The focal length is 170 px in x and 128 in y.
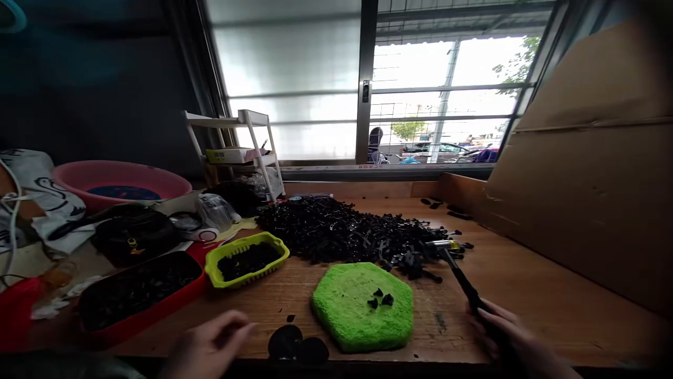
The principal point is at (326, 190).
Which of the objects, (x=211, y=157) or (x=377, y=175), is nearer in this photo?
(x=211, y=157)

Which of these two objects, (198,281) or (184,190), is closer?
(198,281)

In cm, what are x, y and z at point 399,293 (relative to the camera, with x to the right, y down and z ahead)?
(14.4, 26.9, 32.4)

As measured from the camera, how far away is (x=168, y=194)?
77.6 centimetres

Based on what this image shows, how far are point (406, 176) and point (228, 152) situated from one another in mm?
916

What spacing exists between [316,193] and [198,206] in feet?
1.860

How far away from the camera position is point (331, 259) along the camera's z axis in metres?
0.450

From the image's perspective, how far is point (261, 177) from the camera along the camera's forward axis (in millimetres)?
807

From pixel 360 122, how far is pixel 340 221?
0.661 m

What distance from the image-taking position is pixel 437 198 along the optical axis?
3.128 feet

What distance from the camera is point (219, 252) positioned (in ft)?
1.509

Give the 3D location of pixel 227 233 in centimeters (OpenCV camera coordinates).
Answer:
(-37.1, 21.4, 62.2)

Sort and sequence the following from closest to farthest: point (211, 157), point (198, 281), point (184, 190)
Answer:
point (198, 281) → point (211, 157) → point (184, 190)

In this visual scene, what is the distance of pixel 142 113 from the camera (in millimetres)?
811

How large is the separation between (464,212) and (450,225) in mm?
242

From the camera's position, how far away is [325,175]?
3.149 ft

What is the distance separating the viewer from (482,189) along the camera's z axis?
655 mm

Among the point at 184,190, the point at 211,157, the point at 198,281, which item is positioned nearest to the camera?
the point at 198,281

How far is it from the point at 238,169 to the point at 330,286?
92.2 cm

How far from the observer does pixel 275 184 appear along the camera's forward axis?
854 millimetres

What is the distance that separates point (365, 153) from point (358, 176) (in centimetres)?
16.6

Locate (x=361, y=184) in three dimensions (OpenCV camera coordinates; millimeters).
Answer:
(210, -50, 970)
